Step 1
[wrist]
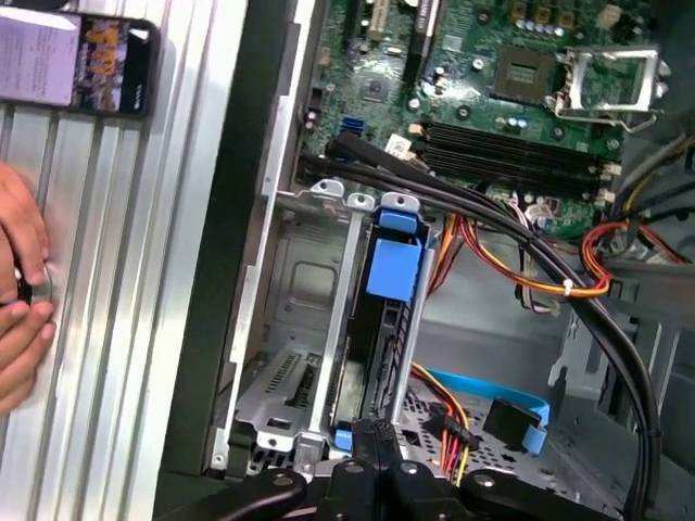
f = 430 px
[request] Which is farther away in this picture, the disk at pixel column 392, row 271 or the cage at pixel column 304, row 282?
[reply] My answer is the cage.
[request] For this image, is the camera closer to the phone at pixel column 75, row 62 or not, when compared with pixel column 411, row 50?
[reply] Nope.
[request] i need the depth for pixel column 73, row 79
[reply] About 13.6 inches from the camera.
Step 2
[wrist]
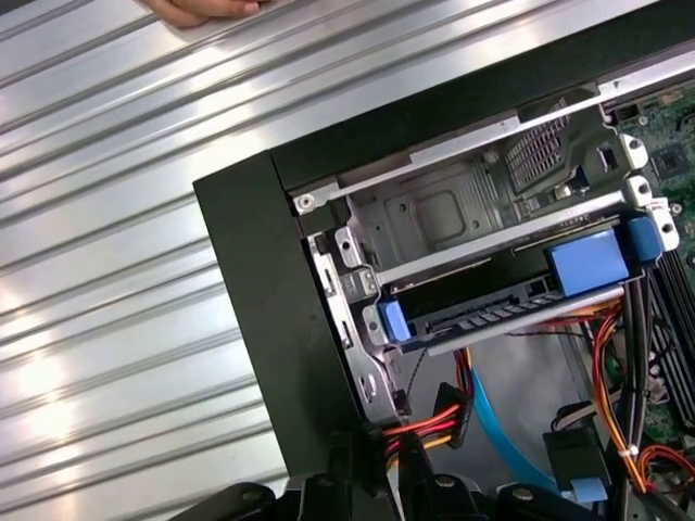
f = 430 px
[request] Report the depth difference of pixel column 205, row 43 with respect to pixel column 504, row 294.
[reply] Estimated 6.8 inches.
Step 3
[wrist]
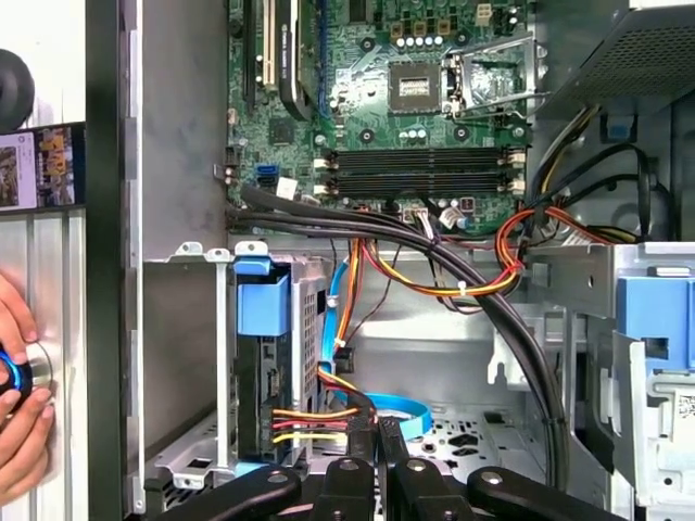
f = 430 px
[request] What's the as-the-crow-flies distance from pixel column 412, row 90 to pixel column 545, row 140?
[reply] Looks like 4.5 inches.
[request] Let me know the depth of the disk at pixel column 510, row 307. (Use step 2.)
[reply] Its depth is about 7.3 inches.
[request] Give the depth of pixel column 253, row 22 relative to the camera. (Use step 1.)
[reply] 7.1 inches or so.
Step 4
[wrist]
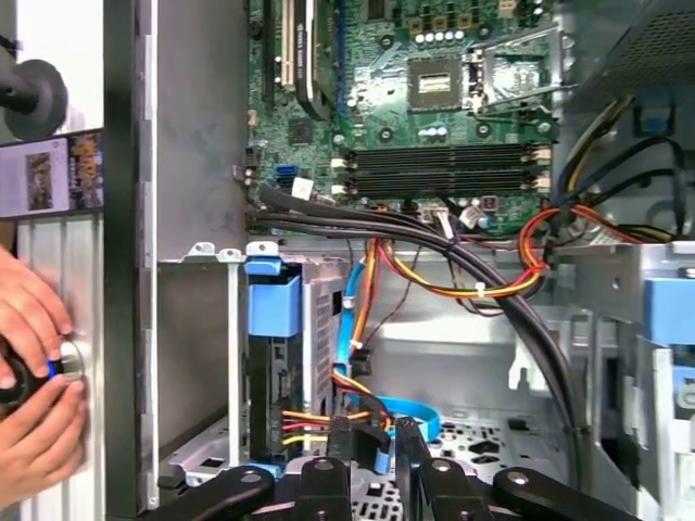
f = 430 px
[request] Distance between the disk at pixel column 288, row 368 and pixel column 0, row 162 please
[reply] Looks like 16.9 inches.
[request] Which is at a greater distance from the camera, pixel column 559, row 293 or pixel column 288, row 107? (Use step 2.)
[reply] I'd go with pixel column 288, row 107.
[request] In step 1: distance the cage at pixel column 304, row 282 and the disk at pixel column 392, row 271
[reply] Best guess: 6.6 inches.
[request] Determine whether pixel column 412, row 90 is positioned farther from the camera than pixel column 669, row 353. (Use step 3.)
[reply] Yep.
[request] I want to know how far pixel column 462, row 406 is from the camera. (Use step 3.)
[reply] 14.2 inches, roughly.
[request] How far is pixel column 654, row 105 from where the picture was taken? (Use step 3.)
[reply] Somewhere near 12.2 inches.
